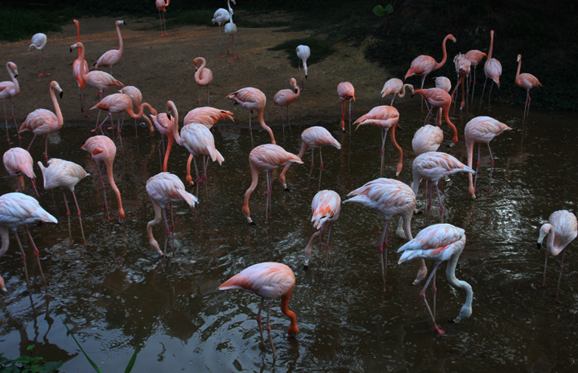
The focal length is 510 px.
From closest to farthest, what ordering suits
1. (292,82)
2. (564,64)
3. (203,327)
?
(203,327), (292,82), (564,64)

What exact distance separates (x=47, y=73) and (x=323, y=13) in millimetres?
7160

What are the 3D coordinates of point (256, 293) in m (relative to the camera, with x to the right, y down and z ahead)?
(-0.21, 0.70, 3.36)

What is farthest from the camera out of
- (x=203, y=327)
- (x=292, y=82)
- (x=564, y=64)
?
(x=564, y=64)

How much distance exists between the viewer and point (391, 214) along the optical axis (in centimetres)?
414

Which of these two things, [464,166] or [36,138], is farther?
[36,138]

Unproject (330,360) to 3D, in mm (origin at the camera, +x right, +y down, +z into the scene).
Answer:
(268, 1133, 3339)

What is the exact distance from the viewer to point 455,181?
19.2ft

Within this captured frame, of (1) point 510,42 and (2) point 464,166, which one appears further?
(1) point 510,42

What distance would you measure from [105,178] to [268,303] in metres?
3.65

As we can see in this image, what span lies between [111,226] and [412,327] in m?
3.09

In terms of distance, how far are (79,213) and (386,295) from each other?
294 centimetres

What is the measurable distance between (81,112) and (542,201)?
699 cm

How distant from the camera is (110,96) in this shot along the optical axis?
6976 millimetres

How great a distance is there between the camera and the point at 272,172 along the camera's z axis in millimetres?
6404

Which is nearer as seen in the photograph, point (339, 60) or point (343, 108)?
point (343, 108)

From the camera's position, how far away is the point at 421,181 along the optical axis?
6092 millimetres

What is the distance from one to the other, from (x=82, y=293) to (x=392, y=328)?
2.43 meters

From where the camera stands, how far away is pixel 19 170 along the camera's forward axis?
5143 mm

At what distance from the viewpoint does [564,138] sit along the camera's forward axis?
6964 millimetres

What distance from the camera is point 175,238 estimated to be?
4896mm

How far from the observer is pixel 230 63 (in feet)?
32.5

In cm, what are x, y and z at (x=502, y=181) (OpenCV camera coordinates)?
(243, -6, 583)
